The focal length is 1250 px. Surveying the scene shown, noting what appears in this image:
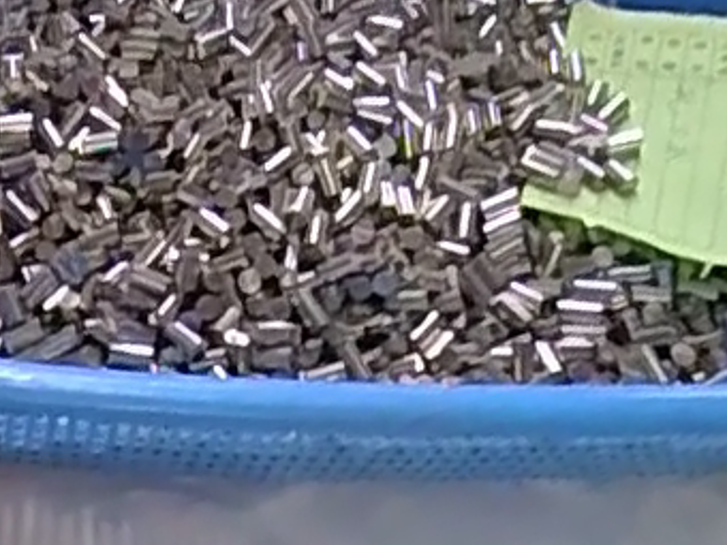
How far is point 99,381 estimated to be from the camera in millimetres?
256

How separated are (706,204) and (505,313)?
69 mm

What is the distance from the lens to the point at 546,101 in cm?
38.9

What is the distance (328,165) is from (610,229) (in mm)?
80

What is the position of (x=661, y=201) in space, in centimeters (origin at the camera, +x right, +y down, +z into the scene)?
(8.0, -2.0, 37.5)

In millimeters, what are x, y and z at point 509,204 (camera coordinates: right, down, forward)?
(38, -19, 361)

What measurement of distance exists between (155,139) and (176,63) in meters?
0.03

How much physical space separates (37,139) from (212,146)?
4.8cm

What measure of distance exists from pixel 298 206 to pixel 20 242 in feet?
0.24

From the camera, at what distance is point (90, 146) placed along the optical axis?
1.100ft

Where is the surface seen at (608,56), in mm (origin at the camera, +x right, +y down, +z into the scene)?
(73, -67, 408)

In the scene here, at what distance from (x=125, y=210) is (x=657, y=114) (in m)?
0.16

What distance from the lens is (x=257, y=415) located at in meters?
0.27

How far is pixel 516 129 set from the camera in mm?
379

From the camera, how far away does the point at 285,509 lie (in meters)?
0.33

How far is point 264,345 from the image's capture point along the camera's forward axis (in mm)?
312

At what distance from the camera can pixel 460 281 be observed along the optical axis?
344mm

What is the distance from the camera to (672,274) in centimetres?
36.6
